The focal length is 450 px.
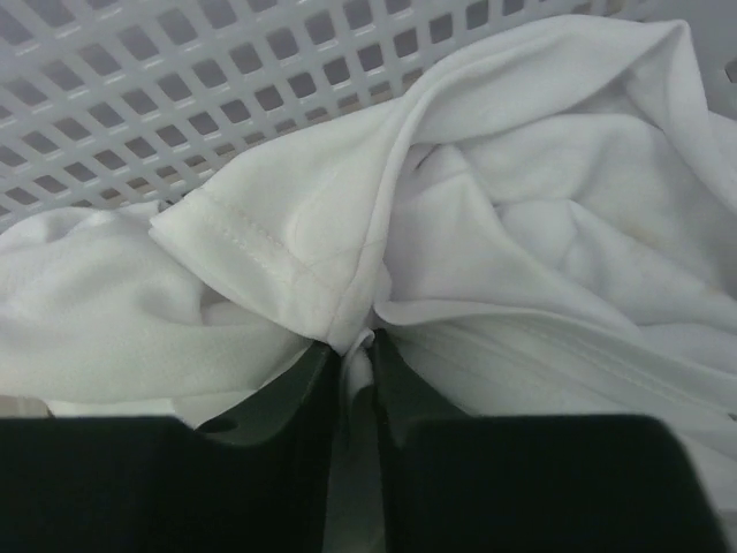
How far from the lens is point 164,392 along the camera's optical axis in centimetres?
12.5

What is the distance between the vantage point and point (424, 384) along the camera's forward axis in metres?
0.097

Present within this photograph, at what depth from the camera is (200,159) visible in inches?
5.66

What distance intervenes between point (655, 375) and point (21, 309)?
7.10 inches

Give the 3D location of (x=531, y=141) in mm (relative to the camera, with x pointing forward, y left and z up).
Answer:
(133, -47, 41)

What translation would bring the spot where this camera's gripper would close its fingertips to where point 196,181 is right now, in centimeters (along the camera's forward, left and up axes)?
(0.1, 5.2, 5.2)

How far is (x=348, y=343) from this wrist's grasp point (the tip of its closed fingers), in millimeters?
24

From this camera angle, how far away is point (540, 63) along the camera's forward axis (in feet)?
0.408

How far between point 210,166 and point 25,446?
0.419ft

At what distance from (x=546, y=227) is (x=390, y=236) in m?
0.046

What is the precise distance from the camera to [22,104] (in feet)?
0.354

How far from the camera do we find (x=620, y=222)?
13.7 cm

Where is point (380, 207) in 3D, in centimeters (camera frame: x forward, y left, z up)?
(12.4, -0.2, 1.9)

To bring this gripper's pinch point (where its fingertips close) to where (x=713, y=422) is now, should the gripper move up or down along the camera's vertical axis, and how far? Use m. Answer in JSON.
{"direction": "down", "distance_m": 0.020}

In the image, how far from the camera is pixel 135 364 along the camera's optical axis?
0.405 ft

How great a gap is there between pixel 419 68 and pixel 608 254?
78 millimetres

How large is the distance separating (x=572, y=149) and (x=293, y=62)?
0.273 ft

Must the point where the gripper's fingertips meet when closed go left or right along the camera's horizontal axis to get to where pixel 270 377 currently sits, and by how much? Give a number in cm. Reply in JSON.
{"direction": "left", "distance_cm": 2.3}

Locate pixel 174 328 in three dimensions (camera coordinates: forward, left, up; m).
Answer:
(0.124, 0.054, -0.014)

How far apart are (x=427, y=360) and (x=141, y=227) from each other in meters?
0.096

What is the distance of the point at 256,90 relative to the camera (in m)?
0.125

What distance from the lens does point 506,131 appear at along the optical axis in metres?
0.134
